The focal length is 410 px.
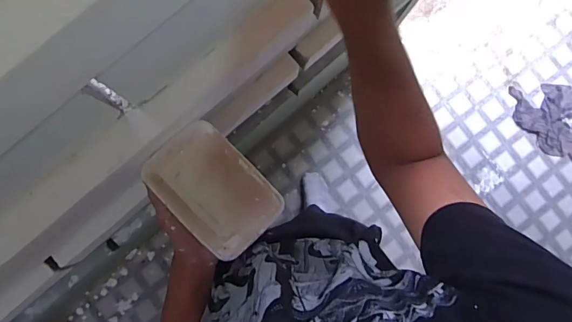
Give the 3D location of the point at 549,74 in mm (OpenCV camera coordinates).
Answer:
(1106, -361, 1707)

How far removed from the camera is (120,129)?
514 millimetres

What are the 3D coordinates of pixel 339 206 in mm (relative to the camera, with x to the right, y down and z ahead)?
(208, 177, 1595)

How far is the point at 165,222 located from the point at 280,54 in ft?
1.37

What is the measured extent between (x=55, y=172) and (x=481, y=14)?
178.3 centimetres

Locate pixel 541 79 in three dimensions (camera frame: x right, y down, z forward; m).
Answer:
(1.068, -0.342, 1.701)

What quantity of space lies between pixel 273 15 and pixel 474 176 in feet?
4.53

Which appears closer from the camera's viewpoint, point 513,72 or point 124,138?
point 124,138

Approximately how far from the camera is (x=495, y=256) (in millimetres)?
306

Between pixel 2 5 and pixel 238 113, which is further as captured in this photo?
pixel 238 113

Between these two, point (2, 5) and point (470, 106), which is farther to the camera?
point (470, 106)

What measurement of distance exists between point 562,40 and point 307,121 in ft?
3.80

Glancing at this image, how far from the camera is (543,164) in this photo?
1.65m

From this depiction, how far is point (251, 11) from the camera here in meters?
0.52

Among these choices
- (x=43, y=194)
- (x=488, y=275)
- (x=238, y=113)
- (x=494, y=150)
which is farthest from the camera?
(x=494, y=150)

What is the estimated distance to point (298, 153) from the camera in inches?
63.81

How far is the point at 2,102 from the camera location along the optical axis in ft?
0.85

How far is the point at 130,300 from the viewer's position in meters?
1.48

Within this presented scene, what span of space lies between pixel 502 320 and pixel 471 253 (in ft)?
0.21

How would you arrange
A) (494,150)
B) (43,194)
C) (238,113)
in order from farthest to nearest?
(494,150) → (238,113) → (43,194)

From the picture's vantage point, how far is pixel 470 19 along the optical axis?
1737mm

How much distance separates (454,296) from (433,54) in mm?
1589

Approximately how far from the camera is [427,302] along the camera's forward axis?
31.6cm
